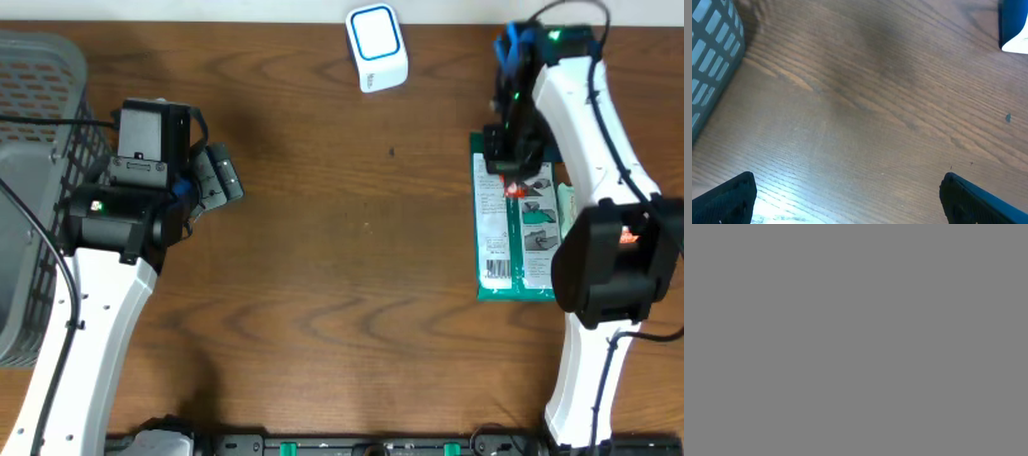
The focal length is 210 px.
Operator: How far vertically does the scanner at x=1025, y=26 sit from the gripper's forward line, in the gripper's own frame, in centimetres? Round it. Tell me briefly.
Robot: It's 5 centimetres up.
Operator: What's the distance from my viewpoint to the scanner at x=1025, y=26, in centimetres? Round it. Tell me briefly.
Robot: 32 centimetres from the camera.
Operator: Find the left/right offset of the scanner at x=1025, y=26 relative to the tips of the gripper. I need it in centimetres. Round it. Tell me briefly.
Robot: 28 centimetres right, approximately.
